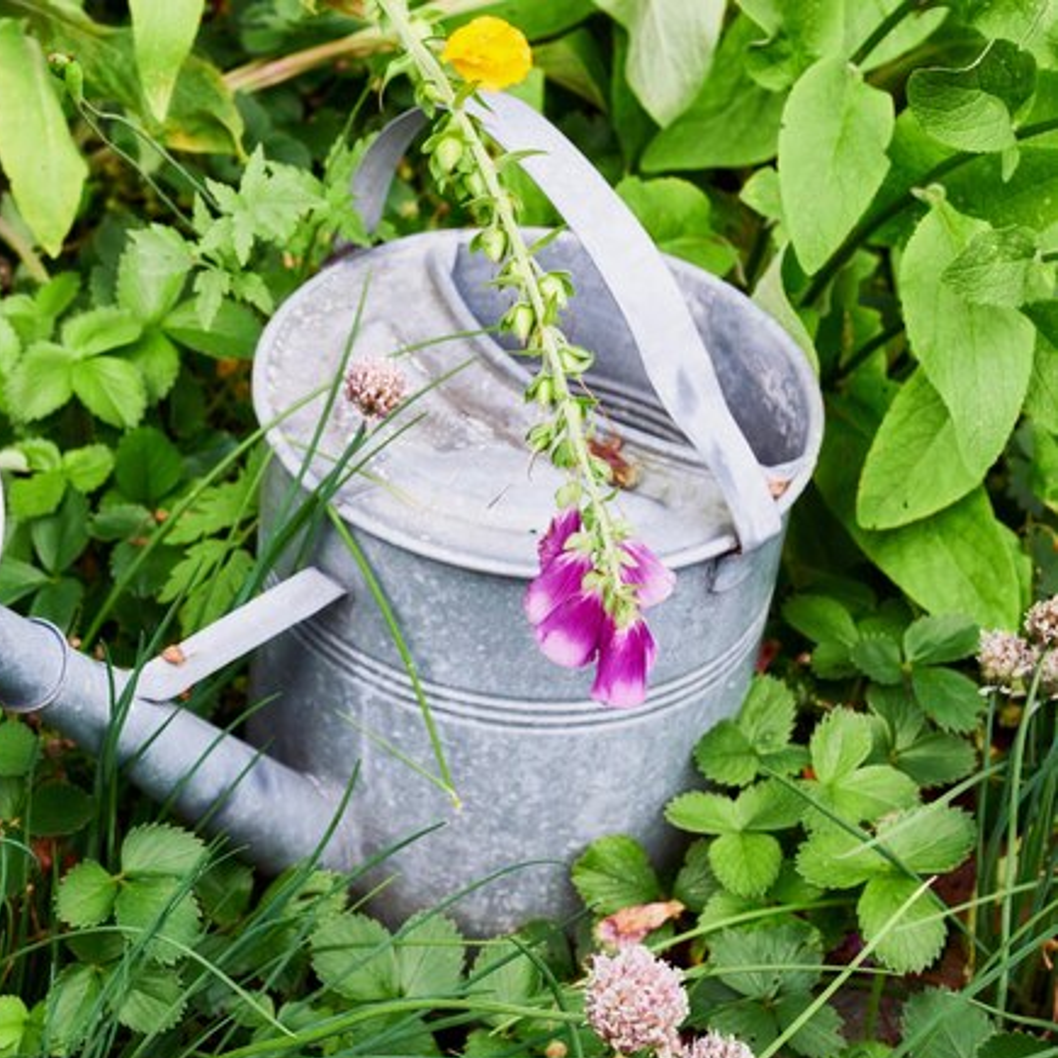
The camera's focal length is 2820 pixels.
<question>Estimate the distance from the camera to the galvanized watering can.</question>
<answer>Around 1124 millimetres</answer>
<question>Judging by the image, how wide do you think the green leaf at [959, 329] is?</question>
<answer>Around 50 millimetres</answer>
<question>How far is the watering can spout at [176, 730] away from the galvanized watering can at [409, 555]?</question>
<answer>Around 119 millimetres</answer>
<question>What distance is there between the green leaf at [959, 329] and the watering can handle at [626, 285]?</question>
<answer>Around 230 millimetres</answer>
